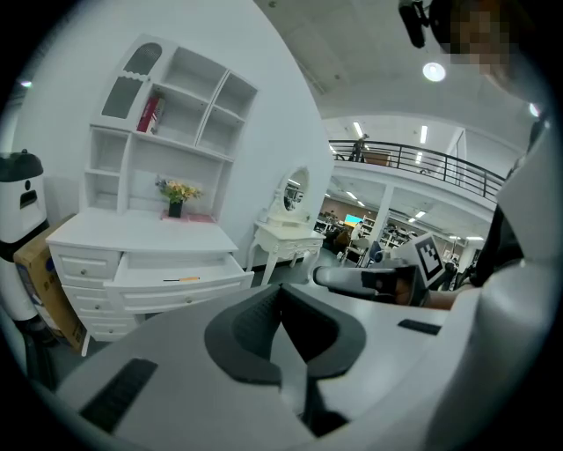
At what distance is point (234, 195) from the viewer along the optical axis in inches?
49.23

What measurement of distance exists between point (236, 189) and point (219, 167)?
26.1 centimetres

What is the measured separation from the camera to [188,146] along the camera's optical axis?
0.68m

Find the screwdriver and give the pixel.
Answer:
[188,278]

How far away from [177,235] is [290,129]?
1.59 m

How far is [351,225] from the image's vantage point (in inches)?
190.68

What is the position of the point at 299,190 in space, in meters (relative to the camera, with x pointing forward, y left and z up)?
(1.940, -0.284, 0.476)

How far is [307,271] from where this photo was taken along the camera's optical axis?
2327 millimetres

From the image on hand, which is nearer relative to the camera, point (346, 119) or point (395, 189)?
point (395, 189)

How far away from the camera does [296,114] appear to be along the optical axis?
1377 millimetres

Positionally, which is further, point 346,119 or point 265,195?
point 346,119

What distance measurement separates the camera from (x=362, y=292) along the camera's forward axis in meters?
0.13

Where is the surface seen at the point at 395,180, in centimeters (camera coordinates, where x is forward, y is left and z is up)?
(287.6, -314.7, 116.1)

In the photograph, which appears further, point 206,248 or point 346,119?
point 346,119

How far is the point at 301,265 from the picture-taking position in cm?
248.5

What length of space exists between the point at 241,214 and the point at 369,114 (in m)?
5.36

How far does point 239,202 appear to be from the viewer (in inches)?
51.84

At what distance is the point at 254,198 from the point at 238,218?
27.4 cm
